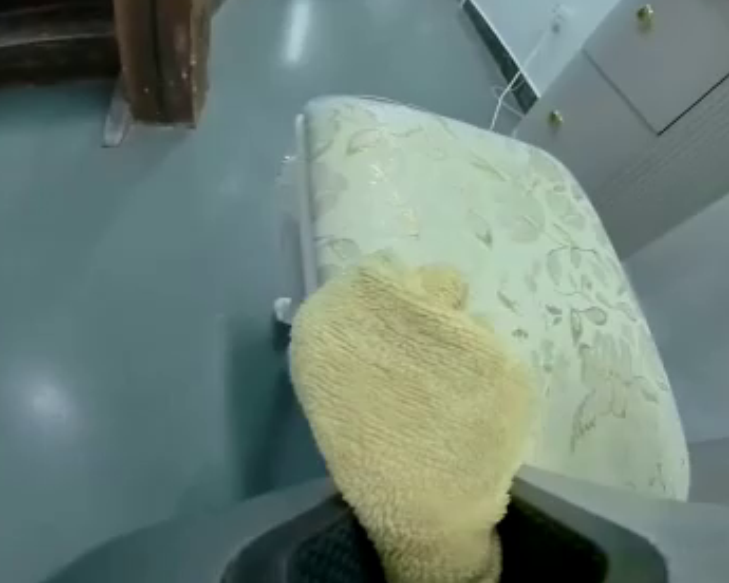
**Locate any cloth and estimate the distance from the camera (centimeters).**
(406, 408), 8 cm

**Hey, which is nearer the camera, pixel (586, 214) or the seat @ (533, 273)?**
seat @ (533, 273)

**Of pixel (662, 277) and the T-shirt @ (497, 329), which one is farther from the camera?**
T-shirt not found.

